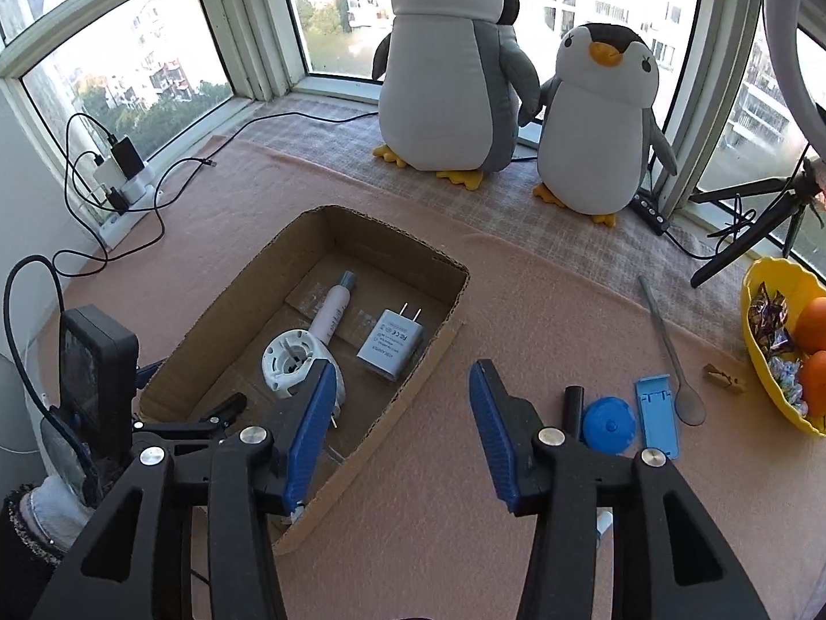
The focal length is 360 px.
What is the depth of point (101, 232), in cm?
42.2
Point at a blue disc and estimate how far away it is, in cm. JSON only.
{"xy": [608, 424], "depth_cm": 22.8}
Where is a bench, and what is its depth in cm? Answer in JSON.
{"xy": [514, 326], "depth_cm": 30.2}
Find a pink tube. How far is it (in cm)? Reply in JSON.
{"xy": [334, 316], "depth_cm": 30.1}
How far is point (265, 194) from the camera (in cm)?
44.9
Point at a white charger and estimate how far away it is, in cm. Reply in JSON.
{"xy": [390, 342], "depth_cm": 27.3}
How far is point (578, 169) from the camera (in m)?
0.324
